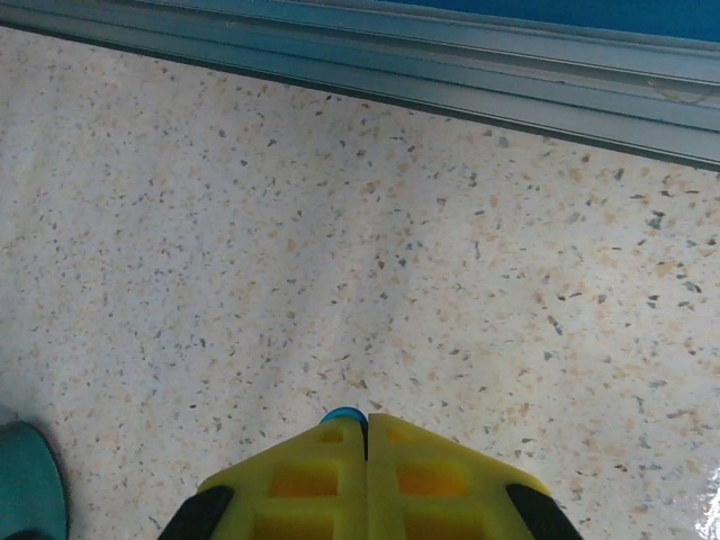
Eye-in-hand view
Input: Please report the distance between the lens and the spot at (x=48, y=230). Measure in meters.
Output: About 0.231 m
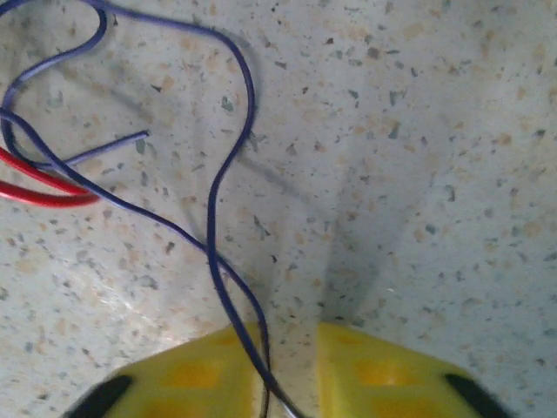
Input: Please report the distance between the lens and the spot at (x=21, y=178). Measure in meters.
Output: About 0.097 m
